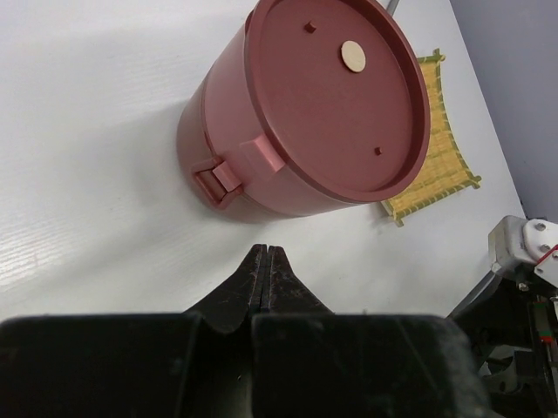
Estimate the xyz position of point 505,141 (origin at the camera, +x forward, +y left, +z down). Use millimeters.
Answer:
(673, -446, -144)

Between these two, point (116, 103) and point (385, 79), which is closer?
point (385, 79)

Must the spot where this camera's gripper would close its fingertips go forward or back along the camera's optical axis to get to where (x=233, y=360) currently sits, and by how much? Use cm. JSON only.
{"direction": "back", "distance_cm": 9.9}

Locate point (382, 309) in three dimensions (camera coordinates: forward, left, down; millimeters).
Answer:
(418, -124, 118)

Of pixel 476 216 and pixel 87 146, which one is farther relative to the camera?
pixel 476 216

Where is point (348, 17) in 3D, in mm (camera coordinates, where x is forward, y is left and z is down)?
(222, -44, -129)

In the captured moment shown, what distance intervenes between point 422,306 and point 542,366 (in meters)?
0.235

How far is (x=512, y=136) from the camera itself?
0.661 metres

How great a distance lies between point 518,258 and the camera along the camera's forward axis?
0.714 ft

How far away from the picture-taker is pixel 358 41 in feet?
0.738

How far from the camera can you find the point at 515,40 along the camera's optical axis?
1.962 ft

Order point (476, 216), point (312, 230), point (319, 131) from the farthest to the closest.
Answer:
1. point (476, 216)
2. point (312, 230)
3. point (319, 131)

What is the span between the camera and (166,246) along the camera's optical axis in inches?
11.61

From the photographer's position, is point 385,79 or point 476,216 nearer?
point 385,79

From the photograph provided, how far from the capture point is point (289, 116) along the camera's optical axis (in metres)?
0.187

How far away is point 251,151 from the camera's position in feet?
0.587

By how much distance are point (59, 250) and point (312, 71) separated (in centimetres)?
22.2

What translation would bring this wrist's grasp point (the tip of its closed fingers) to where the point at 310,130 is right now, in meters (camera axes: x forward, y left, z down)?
(0.045, -0.023, -0.064)

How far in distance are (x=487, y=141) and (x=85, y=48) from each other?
63.0 centimetres

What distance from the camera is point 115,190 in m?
0.279

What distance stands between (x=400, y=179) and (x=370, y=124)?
0.135ft

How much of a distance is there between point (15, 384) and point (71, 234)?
266 mm

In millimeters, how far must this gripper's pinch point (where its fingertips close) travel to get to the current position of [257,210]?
109

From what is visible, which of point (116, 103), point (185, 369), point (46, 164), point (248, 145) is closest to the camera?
point (185, 369)

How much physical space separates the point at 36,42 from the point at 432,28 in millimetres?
558

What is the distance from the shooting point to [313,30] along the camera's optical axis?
7.95 inches

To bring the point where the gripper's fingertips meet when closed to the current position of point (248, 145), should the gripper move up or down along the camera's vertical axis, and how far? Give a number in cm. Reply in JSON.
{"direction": "up", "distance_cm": 5.2}
